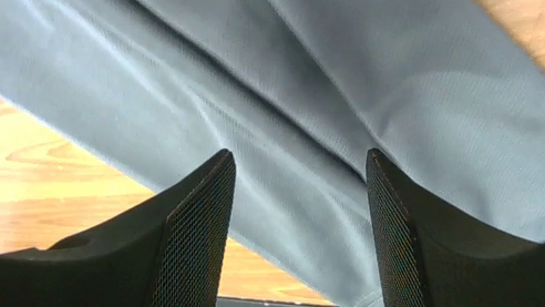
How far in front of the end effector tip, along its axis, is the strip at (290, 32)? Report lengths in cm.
That'd be 5.1 centimeters.

